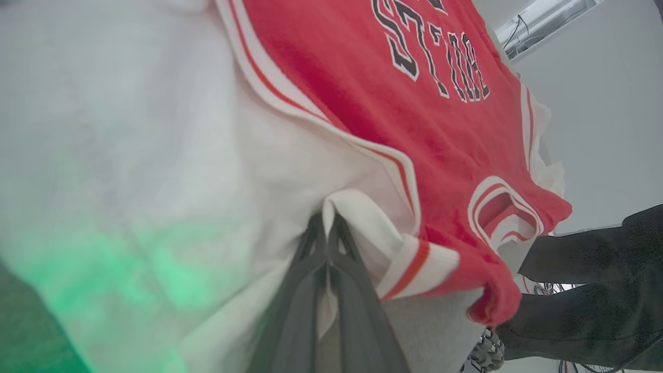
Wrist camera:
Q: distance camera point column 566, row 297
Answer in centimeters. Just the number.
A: 51.5
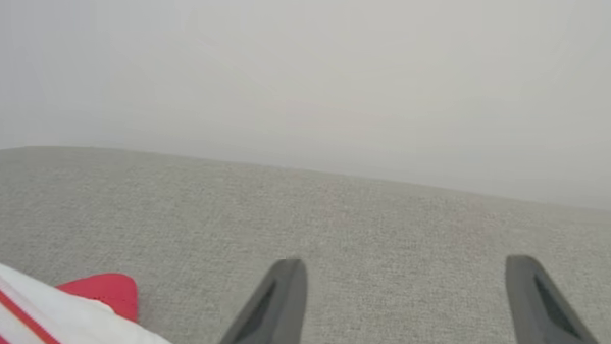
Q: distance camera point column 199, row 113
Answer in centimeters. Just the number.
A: 55.5
